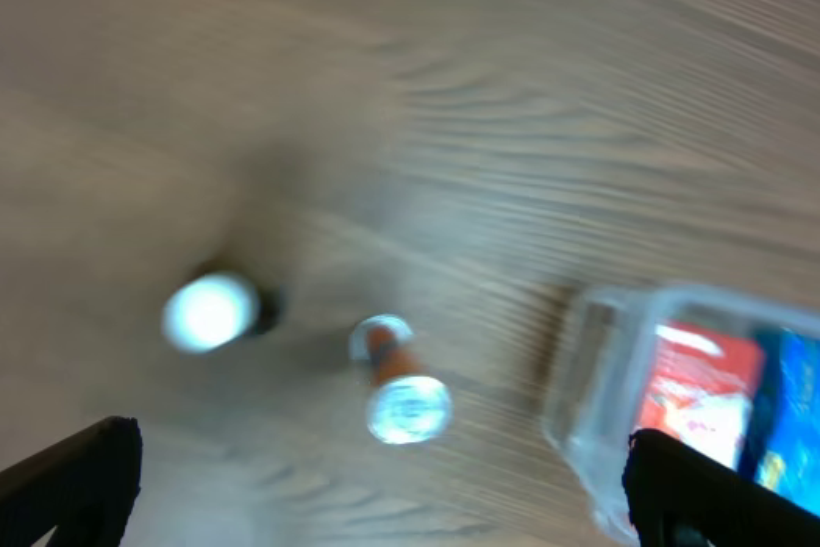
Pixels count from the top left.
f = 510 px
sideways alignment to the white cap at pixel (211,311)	71 mm left
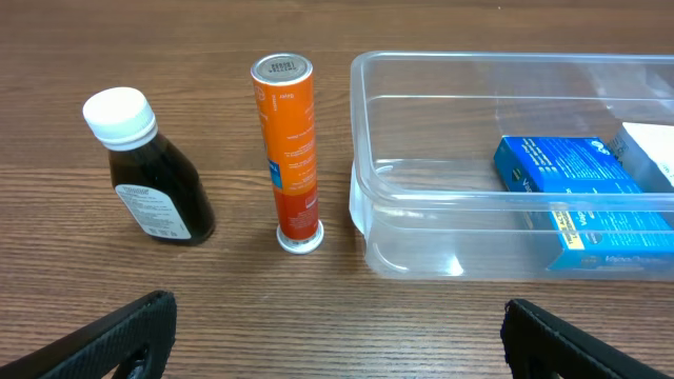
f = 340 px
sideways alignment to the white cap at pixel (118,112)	109 mm left
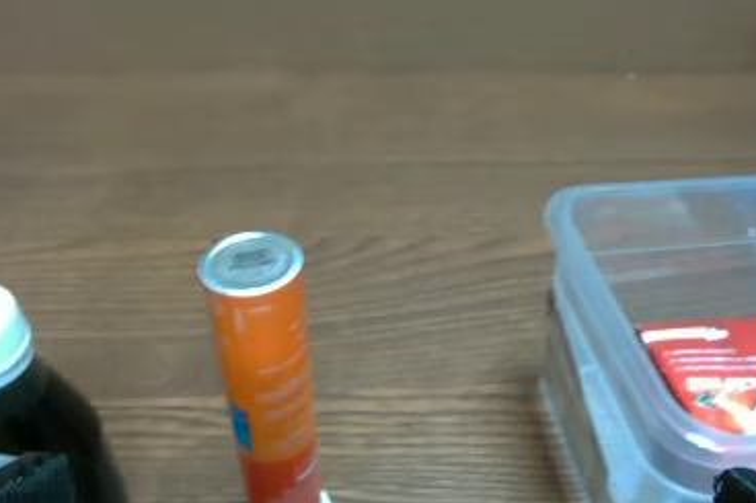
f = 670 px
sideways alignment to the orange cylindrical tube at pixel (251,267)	36 mm left
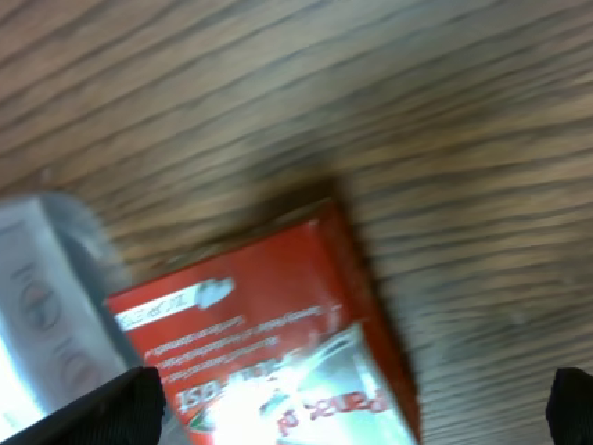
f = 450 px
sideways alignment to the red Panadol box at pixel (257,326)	28 mm left
